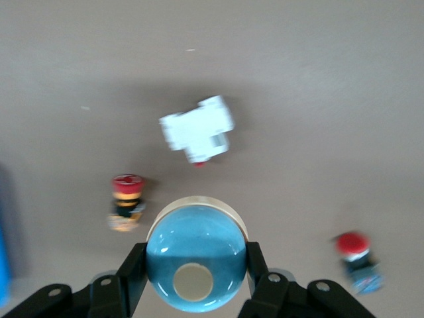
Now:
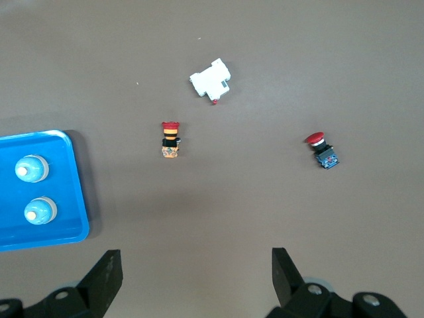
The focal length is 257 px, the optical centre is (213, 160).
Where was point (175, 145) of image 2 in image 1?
[130, 216]
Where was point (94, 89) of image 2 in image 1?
[21, 105]
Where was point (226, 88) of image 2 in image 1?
[222, 147]
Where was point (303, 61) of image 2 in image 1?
[362, 117]
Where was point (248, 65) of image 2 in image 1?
[267, 108]
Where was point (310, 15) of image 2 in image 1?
[397, 37]
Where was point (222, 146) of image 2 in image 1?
hidden
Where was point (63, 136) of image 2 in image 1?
out of view
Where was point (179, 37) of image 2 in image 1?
[159, 42]
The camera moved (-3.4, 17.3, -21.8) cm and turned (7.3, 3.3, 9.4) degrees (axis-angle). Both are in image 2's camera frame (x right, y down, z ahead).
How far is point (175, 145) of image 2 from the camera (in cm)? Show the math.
In image 1: (130, 216)
Lens distortion: small
With the camera's turn undone = (130, 216) rotated by (-7.3, -3.3, -9.4) degrees = (123, 268)
Disparity in y = 268 - 145 = 123 px
Pixels from centre = 268 - 160 = 108 px
Depth = (focal length × move down - pixels from centre × move ahead) / disparity = (257 × 17.3 - 108 × (-21.8)) / 123 = (4446.1 - (-2354.4)) / 123 = 6800.5 / 123 = 55.3 cm
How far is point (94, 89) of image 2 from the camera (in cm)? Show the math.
In image 1: (21, 105)
Lens distortion: small
With the camera's turn undone = (21, 105) rotated by (-7.3, -3.3, -9.4) degrees = (-5, 171)
Disparity in x = -5 - 94 = -99 px
Pixels from centre = -5 - 213 = -218 px
Depth = (focal length × move right - pixels from centre × move ahead) / disparity = (257 × (-3.4) - (-218) × (-21.8)) / (-99) = (-873.8 - 4752.4) / (-99) = -5626.2 / (-99) = 56.8 cm
